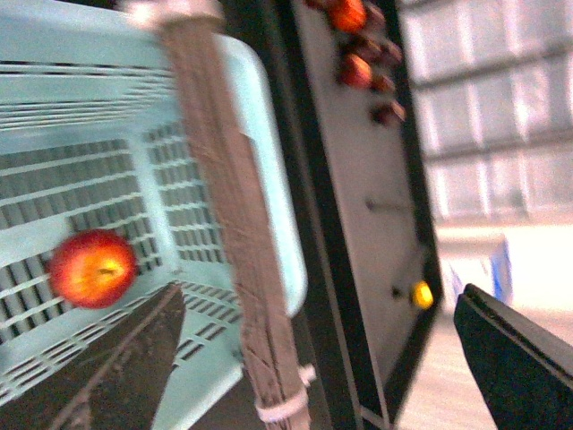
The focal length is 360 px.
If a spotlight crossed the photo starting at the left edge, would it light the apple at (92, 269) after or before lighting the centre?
before
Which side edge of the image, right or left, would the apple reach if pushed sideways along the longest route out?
right
